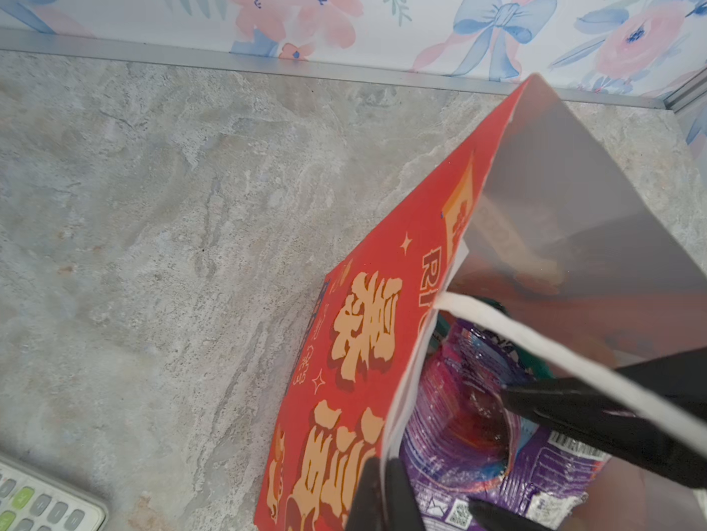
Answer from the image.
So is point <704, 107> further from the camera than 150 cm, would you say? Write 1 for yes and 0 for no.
0
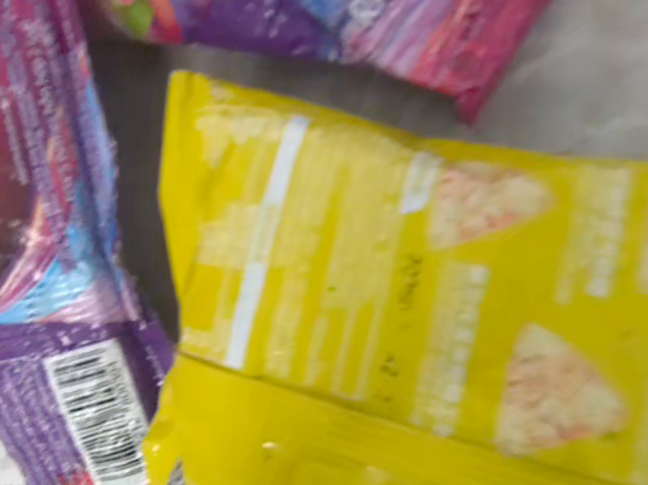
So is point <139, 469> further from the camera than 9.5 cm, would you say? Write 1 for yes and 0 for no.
1
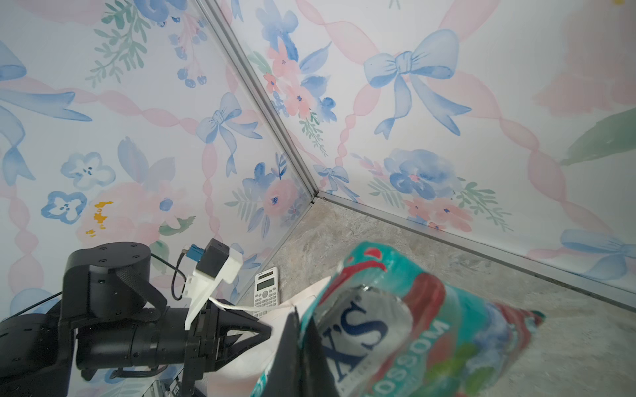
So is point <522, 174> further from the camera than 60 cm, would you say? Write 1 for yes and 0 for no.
0
